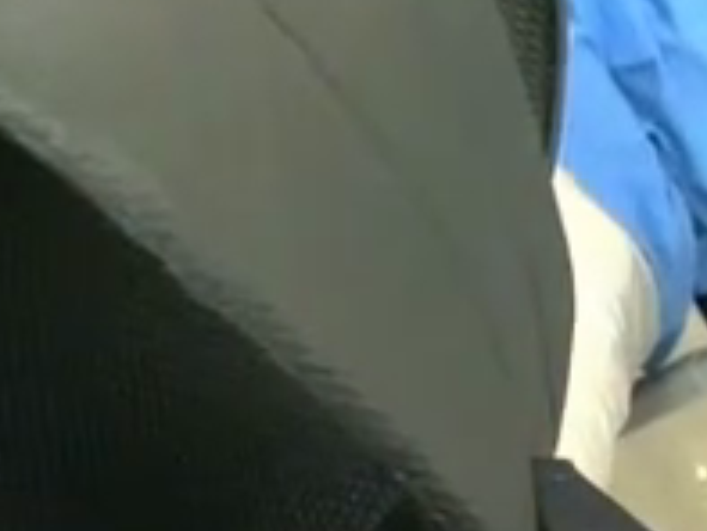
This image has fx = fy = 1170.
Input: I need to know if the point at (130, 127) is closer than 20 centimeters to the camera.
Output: yep
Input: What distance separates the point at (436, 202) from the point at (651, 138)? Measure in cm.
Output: It's about 79.2 centimeters.
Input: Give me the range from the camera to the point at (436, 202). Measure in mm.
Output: It's about 96 millimeters away.
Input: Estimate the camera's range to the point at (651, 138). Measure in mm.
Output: Somewhere near 854 millimeters.
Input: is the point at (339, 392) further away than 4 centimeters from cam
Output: yep
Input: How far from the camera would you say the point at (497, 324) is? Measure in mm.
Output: I'd estimate 99 millimeters.
